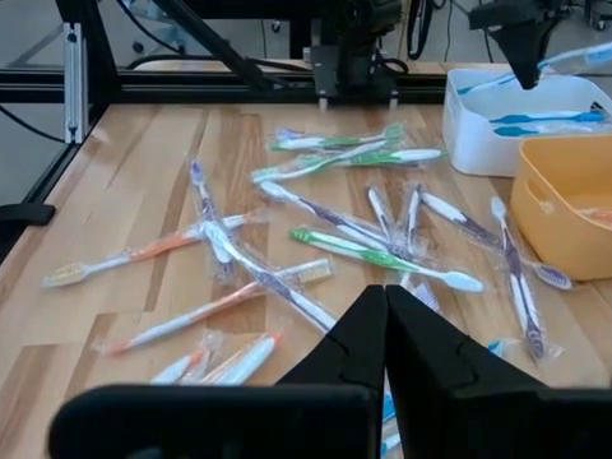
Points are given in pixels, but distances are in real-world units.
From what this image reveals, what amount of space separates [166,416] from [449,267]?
366mm

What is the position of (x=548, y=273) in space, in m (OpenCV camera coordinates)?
(0.223, 0.040, 0.359)

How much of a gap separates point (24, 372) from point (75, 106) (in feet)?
1.185

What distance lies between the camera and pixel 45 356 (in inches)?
12.53

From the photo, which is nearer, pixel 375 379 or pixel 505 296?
pixel 375 379

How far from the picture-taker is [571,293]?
35.2 centimetres

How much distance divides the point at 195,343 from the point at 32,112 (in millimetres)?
481

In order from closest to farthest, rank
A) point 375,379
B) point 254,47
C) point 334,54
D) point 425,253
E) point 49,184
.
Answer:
point 375,379 → point 425,253 → point 49,184 → point 334,54 → point 254,47

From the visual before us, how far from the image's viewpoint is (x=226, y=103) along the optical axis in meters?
0.628

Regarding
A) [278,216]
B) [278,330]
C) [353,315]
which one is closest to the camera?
[353,315]

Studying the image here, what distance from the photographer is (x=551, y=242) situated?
35.5 cm

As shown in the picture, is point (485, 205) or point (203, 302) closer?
point (203, 302)

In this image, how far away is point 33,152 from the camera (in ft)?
1.743

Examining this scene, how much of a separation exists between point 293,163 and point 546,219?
28.2cm

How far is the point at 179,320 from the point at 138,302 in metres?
0.046

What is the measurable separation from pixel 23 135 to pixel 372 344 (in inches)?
24.84

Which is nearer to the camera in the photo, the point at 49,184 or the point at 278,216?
the point at 278,216

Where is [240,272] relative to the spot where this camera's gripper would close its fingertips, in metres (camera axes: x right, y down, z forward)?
(-0.076, 0.017, 0.251)

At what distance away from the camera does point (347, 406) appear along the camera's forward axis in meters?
0.035

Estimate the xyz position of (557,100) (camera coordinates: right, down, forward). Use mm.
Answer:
(345, -178, 535)

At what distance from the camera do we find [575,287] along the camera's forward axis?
1.169 ft

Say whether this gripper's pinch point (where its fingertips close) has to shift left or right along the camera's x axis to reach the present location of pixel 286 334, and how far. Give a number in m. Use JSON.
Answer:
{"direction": "left", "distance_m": 0.036}

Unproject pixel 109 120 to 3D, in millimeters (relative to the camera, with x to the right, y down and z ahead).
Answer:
(-266, -148, 588)

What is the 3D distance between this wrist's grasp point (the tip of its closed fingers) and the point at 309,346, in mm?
224

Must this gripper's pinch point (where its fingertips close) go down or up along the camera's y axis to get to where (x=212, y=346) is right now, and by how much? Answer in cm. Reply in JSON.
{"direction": "down", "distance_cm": 6.8}

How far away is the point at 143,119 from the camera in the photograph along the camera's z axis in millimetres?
592

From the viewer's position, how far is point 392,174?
491mm
